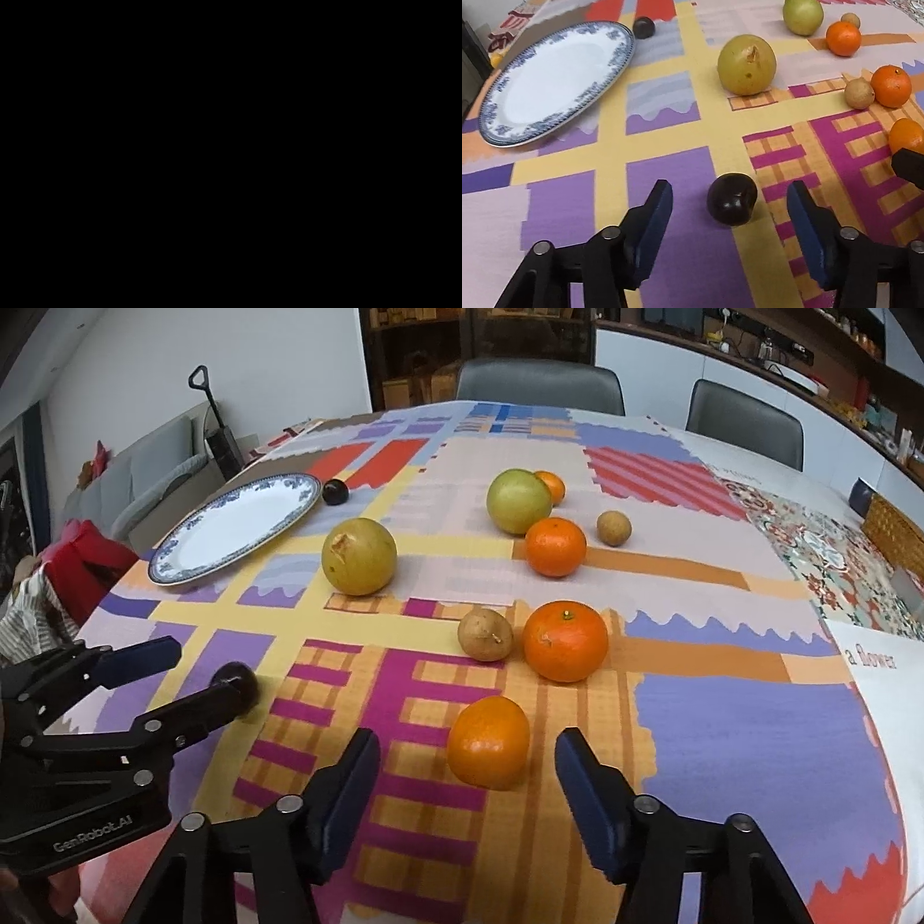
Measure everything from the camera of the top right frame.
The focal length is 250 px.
Operator: i wonder if the dark plum at (731, 200) is wider than 1 cm
[a] No [b] Yes
Robot: [b] Yes
Operator: i wonder if the yellow pear at (747, 65) is wider than 10 cm
[a] Yes [b] No
Robot: [b] No
Operator: For the log: distance between the patchwork tablecloth at (667, 171) and the yellow pear at (747, 65)?
[a] 4.7 cm [b] 18.6 cm [c] 9.3 cm
Robot: [c] 9.3 cm
Operator: How far does the dark plum at (731, 200) lie from the point of view of this shot?
[a] 7.1 cm [b] 12.6 cm
Robot: [b] 12.6 cm
Operator: Depth estimate for the yellow pear at (747, 65), please.
[a] 17.8 cm [b] 26.6 cm
Robot: [a] 17.8 cm
